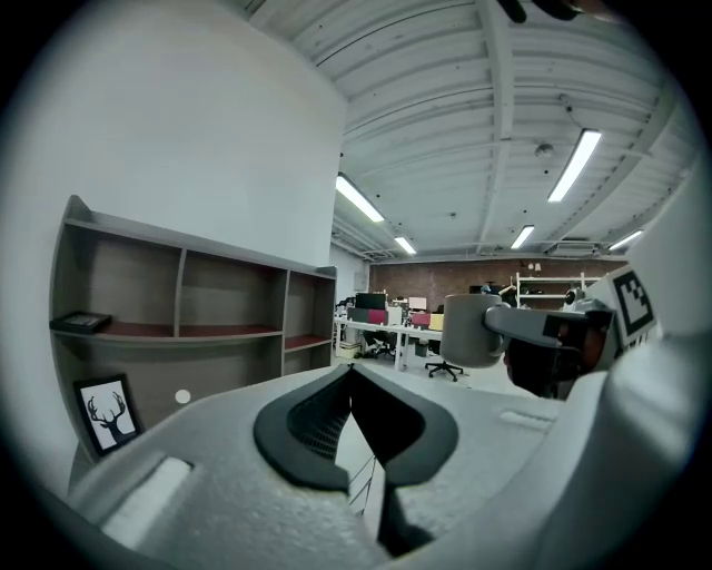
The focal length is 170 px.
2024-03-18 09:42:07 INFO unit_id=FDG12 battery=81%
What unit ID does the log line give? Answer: The unit ID in the log line is FDG12.
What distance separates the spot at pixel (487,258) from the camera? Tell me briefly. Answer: About 4.02 meters from the camera.
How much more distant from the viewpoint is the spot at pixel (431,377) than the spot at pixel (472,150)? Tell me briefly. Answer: 0.93 meters.
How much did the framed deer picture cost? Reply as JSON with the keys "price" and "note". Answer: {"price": null, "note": "The price can't be told from the photo."}
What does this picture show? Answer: It is a wide-angle view past a gripper into a bright office, with a grey shelf unit on the left, desks and an office chair in the background, and a robot arm on the right.
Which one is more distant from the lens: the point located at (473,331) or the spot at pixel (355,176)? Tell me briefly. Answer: I think the spot at pixel (355,176).
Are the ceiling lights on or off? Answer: They are on.
